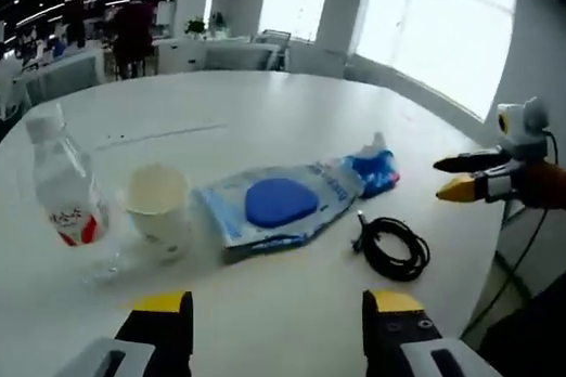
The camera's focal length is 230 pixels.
Which of the white round table @ (278, 342) and the blue disc @ (278, 206) is at the greater distance from the camera?
the blue disc
I'm wondering whether the blue disc @ (278, 206) is less wide than 20cm.
yes
hey which is further back, the blue tissue pack @ (377, 170) or the paper cup @ (158, 203)
the blue tissue pack
